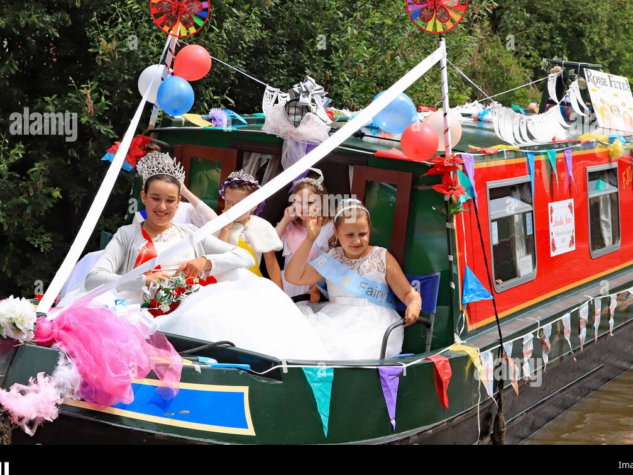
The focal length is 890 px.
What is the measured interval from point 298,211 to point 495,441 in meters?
1.96

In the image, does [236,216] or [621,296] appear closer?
[236,216]

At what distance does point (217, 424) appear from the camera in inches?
165

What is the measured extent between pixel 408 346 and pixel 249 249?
3.82ft

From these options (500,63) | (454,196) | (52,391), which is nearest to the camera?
(52,391)

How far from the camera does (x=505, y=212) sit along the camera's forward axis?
595cm

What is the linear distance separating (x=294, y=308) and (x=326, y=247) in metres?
0.77

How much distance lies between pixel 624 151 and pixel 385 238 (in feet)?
11.7

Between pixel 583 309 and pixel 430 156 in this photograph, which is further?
pixel 583 309

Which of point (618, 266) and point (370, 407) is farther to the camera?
point (618, 266)

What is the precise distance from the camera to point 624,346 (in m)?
8.15

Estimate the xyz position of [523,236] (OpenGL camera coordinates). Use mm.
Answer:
(1448, 4, -6186)

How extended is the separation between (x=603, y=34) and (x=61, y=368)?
14.9 m

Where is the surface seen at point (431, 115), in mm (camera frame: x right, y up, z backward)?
(685, 726, -5279)

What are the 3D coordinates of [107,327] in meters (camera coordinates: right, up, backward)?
(-0.96, -0.41, -4.10)

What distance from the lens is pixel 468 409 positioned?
5.39 meters

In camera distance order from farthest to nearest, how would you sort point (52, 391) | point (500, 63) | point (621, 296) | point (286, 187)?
1. point (500, 63)
2. point (621, 296)
3. point (286, 187)
4. point (52, 391)

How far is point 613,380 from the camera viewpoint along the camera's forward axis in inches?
318

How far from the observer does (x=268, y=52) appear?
31.9ft

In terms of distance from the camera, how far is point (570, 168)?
6.85 m

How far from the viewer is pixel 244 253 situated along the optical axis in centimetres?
523

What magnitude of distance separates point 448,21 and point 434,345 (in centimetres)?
186

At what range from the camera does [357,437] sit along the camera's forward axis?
4563mm
